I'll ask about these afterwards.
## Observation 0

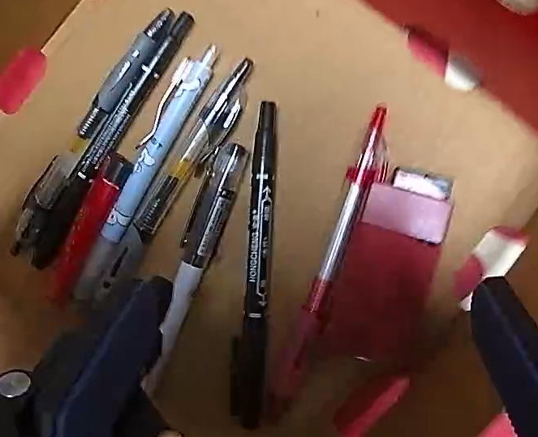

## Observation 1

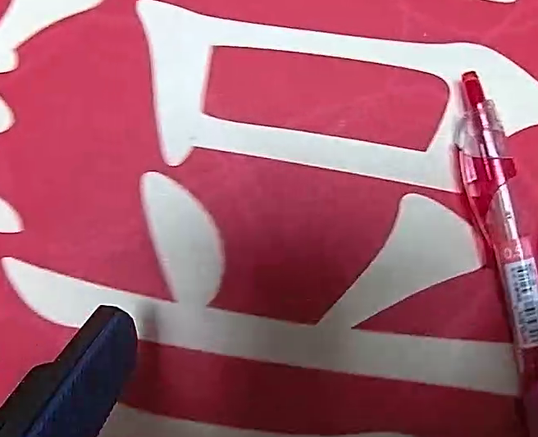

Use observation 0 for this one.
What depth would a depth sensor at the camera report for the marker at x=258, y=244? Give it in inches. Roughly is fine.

8 inches

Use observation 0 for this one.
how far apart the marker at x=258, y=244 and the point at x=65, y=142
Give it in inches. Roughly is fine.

4 inches

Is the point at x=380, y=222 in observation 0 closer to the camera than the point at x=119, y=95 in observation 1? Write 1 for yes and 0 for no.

0

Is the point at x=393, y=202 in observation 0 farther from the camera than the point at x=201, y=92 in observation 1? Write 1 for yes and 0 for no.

1

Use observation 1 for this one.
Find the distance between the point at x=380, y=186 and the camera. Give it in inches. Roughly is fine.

5 inches

